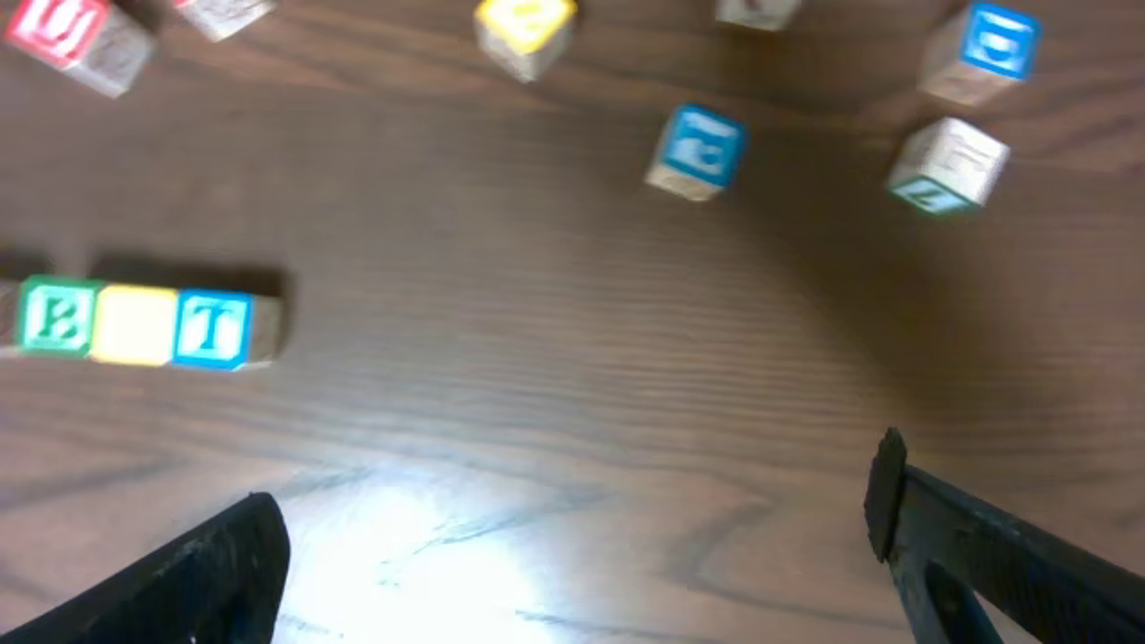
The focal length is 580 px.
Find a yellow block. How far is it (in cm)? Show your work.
Pixel: (136, 310)
Edge pixels: (94, 321), (175, 329)
Size in pixels = sqrt((175 - 94)^2 + (329 - 321)^2) = 81 px
Real size ≈ 3.2 cm
Distance from the camera = focal length * real size / size in pixels = 580 * 3.2 / 81 = 22.9 cm
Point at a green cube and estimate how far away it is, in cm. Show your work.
Pixel: (58, 301)
Edge pixels: (54, 355), (62, 279)
Size in pixels = sqrt((62 - 54)^2 + (355 - 279)^2) = 76 px
Real size ≈ 3.1 cm
Distance from the camera = focal length * real size / size in pixels = 580 * 3.1 / 76 = 23.7 cm
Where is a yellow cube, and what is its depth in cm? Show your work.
Pixel: (514, 45)
Edge pixels: (480, 41), (569, 41)
Size in pixels = 569 - 480 = 89 px
Real size ≈ 4.1 cm
Distance from the camera = focal length * real size / size in pixels = 580 * 4.1 / 89 = 26.7 cm
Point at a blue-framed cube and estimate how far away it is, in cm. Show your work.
Pixel: (217, 312)
Edge pixels: (210, 367), (218, 290)
Size in pixels = sqrt((218 - 210)^2 + (367 - 290)^2) = 77 px
Real size ≈ 3.2 cm
Distance from the camera = focal length * real size / size in pixels = 580 * 3.2 / 77 = 24.1 cm
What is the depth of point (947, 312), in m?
0.29
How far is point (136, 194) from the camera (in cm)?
26.7
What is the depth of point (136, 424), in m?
0.26
